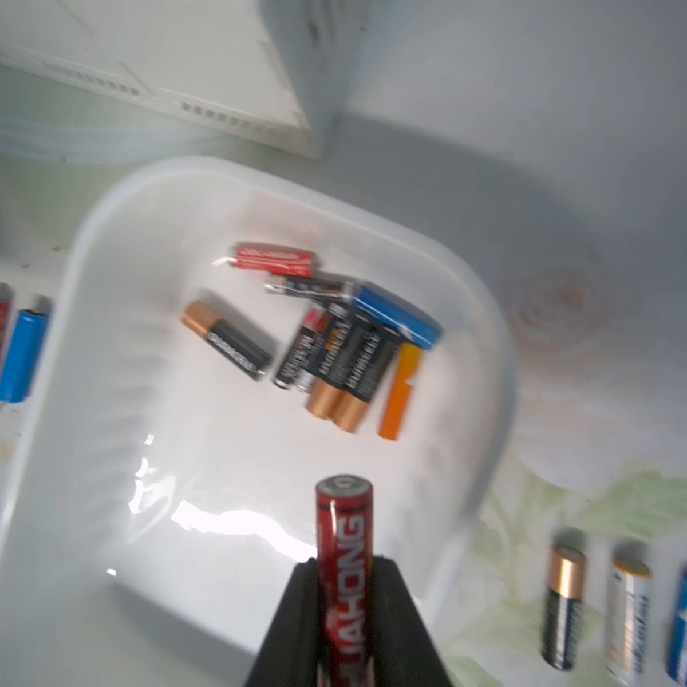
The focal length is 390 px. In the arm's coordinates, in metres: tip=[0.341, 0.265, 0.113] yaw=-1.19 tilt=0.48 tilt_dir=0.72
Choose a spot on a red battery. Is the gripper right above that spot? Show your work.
Red battery: pixel (343, 524)
Spot straight below the gripper: (335, 572)
Gap right in the picture ≈ 0.004 m
Gap up in the picture ≈ 0.017 m
Picture right, in the arm's axes = (cos(yaw), sin(yaw)) = (cos(-1.19), sin(-1.19)) = (0.372, -0.928)
Picture up, in the arm's axes = (-sin(yaw), cos(yaw)) = (0.928, 0.372)
Move = gap right × picture right + gap up × picture up = 0.004 × (0.372, -0.928) + 0.017 × (0.928, 0.372) = (0.017, 0.003) m
New position = tip + move = (0.341, 0.265) + (0.017, 0.003) = (0.358, 0.268) m
Length of the move = √(0.017² + 0.003²) = 0.017 m
Lined up (within 0.02 m)? 0.017 < 0.02, so yes
